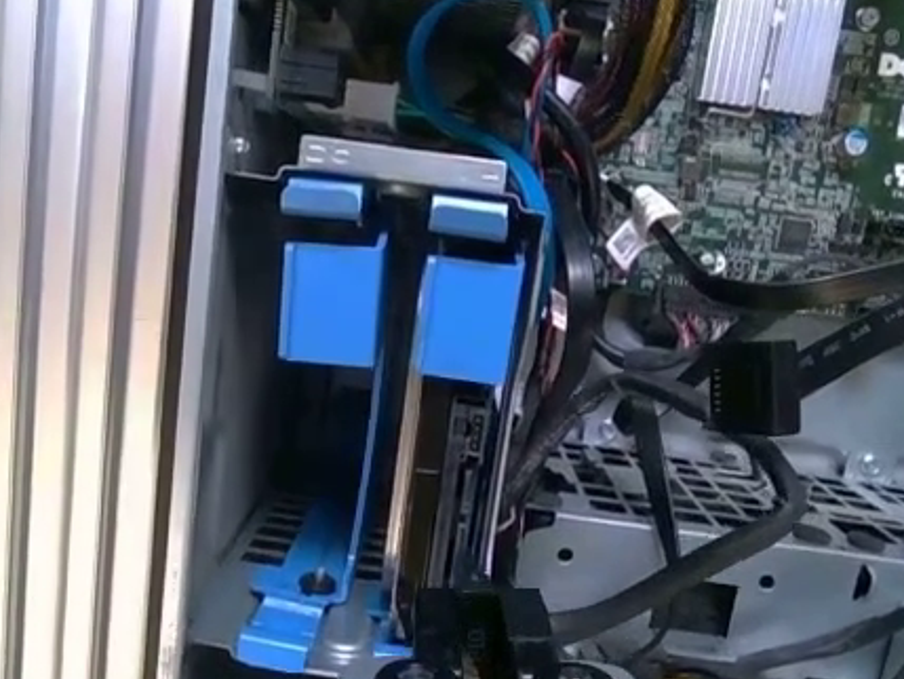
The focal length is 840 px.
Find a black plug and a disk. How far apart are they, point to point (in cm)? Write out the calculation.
Black plug: at (755, 384), depth ≈ 12.2 cm
Disk: at (443, 456), depth ≈ 19.2 cm
Offset in the image plane ≈ 4.6 cm
Depth offset = 19.2 - 12.2 = 7.0 cm
Distance = √(offset in the image plane² + depth offset²) = √(4.6² + 7.0²) = 8.4 cm
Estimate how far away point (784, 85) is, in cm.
28.7
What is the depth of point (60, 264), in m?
0.337
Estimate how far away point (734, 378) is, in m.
0.126
